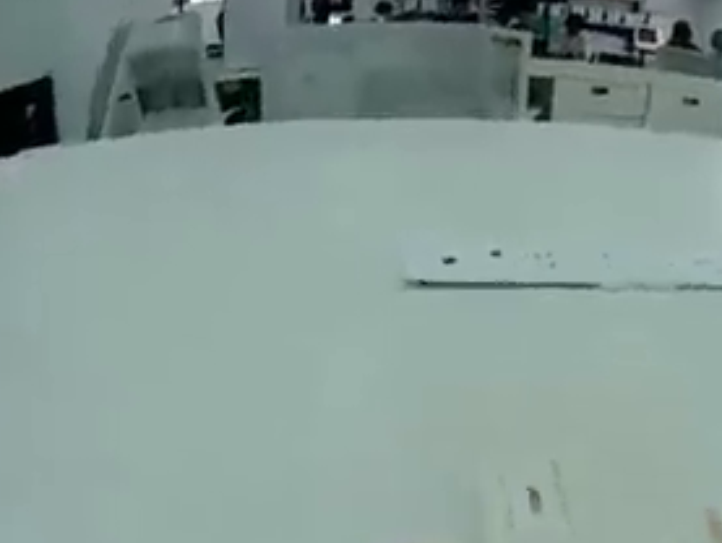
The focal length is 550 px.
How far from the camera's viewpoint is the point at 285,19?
7.054ft

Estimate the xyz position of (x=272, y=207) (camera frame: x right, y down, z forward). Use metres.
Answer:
(-0.086, -0.059, 0.522)

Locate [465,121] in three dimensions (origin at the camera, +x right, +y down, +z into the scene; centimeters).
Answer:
(16.5, -25.1, 89.4)

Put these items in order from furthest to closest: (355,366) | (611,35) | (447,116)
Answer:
1. (611,35)
2. (447,116)
3. (355,366)

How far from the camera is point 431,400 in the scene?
246mm

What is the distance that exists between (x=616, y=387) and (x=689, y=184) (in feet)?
1.413

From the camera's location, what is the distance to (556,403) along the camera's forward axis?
9.22 inches

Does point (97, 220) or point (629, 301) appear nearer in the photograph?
point (629, 301)

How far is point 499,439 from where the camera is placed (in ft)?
0.712

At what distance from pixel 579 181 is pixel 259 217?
333 mm

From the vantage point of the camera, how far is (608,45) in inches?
200.02

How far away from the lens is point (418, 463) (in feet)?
0.691

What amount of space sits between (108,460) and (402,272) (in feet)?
0.736

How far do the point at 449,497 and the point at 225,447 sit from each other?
0.101 m

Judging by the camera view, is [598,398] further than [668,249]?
No

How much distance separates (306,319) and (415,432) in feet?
0.383

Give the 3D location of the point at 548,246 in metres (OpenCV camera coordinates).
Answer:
(0.140, -0.019, 0.397)

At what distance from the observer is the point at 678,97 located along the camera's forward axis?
6.498 ft

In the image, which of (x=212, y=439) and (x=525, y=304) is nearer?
(x=212, y=439)

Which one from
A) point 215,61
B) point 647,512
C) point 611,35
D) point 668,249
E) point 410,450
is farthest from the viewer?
point 611,35

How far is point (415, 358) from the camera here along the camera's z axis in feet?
0.911

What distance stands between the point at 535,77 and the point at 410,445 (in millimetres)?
2225

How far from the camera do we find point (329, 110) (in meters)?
1.055
